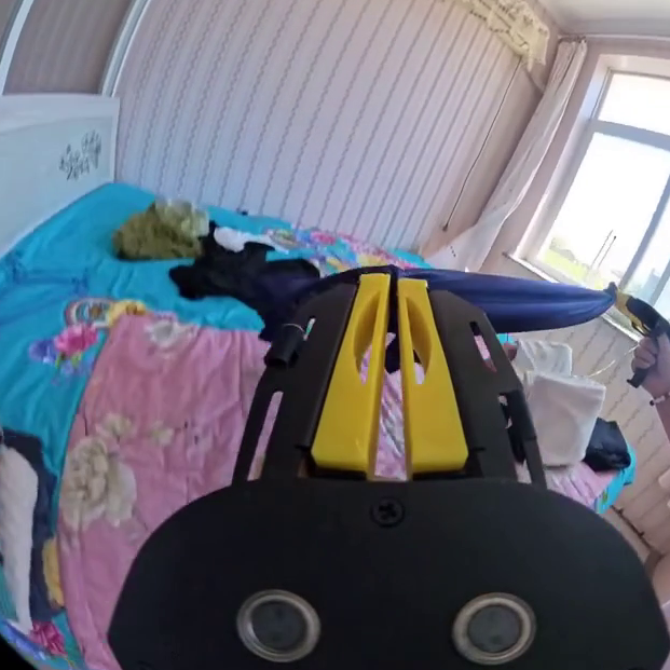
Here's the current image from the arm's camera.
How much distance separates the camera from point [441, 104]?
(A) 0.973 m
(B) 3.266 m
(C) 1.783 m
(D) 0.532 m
(C)
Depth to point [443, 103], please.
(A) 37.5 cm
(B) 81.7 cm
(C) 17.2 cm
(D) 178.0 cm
(D)
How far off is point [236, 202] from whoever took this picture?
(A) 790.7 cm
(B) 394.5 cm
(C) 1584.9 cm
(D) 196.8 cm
(D)
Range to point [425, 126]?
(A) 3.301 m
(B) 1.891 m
(B)
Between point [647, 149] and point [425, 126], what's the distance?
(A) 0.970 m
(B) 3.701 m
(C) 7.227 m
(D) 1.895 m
(D)
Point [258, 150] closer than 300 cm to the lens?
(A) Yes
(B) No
(A)
